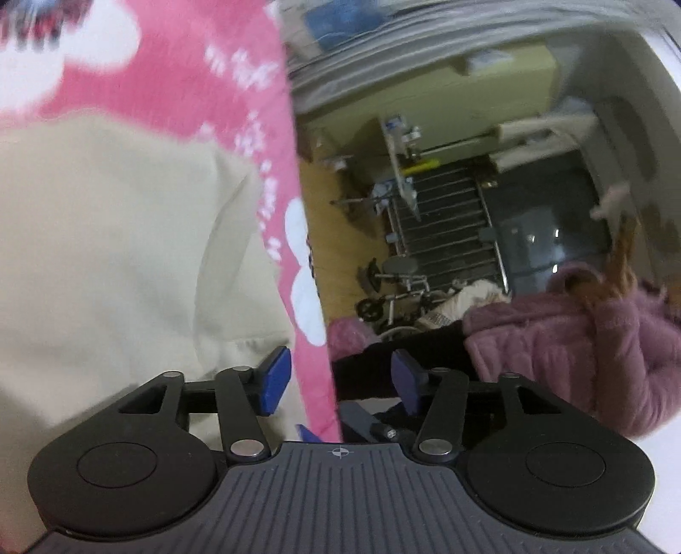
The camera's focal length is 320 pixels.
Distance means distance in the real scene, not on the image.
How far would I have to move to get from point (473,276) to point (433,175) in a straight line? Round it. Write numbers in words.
three feet
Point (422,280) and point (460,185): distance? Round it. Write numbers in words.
five feet
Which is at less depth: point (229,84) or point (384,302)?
point (229,84)
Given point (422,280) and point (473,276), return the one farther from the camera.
point (473,276)
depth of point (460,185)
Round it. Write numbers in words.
nine feet
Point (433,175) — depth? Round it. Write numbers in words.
nine feet
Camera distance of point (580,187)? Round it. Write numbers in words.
eight feet
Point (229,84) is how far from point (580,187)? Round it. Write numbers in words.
eleven feet
